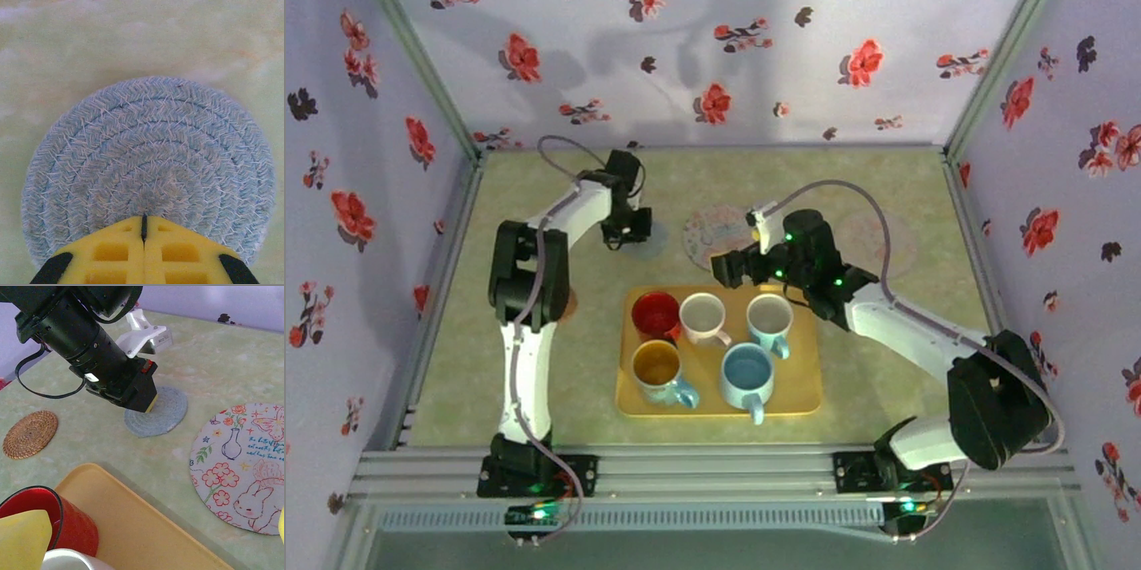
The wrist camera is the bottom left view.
In the photo, the red cup seen at (78, 527) is found to the left of the gripper.
To reach the tray seen at (140, 534), the hand has to go left.
The range from the camera to the small brown woven coaster seen at (30, 434) is 422 millimeters.
Relative to the end effector, the small brown woven coaster seen at (30, 434) falls on the left.
